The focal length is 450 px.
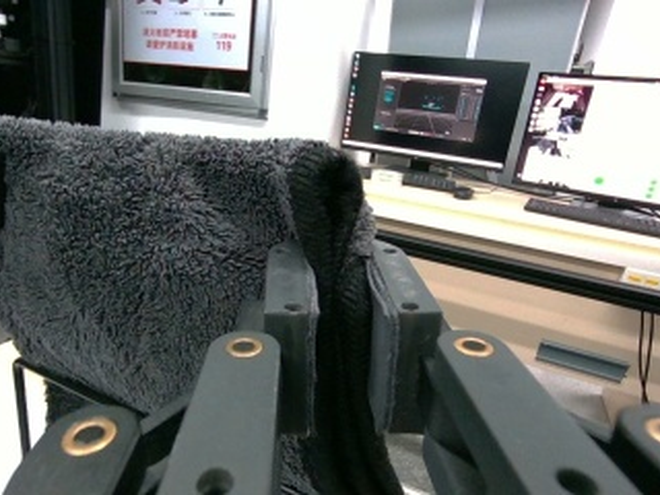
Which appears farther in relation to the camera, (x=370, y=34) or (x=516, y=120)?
(x=370, y=34)

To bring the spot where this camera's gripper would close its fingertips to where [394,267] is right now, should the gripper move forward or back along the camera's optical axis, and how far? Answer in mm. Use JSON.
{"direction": "back", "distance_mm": 19}

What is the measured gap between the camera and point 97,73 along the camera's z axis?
4.459ft

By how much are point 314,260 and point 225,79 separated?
149.0 centimetres

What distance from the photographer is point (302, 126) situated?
5.134 ft

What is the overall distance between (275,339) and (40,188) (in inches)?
4.25

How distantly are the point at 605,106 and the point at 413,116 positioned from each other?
0.595m

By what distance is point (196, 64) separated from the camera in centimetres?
146.0

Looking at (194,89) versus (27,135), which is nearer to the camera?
(27,135)

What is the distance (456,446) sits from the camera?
7.0cm

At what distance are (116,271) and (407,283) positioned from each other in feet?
0.294

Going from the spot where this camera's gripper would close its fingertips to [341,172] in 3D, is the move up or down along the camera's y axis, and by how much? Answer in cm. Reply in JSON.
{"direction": "up", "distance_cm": 2.2}

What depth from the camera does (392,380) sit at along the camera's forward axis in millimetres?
80

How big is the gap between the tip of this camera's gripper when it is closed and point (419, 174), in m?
1.660

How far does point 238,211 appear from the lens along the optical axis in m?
0.104

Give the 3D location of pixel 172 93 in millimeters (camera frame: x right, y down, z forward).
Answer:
(-547, -533, 1510)

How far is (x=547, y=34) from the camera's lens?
1.651 metres

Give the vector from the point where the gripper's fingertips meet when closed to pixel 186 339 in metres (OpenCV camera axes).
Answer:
(-0.038, 0.018, 0.006)

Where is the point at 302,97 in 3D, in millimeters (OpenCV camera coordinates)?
(-98, -511, 1528)

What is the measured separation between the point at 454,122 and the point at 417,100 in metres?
0.160

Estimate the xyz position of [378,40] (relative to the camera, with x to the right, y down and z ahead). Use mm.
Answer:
(197, -858, 1870)

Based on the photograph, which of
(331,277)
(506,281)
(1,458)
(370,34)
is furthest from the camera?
(370,34)

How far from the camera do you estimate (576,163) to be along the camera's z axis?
148.8 cm

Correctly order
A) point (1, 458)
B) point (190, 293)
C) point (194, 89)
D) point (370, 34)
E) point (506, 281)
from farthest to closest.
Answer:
point (370, 34) → point (194, 89) → point (506, 281) → point (1, 458) → point (190, 293)

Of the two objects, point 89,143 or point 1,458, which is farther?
point 1,458

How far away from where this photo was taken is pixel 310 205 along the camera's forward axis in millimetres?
92

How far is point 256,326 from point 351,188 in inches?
1.44
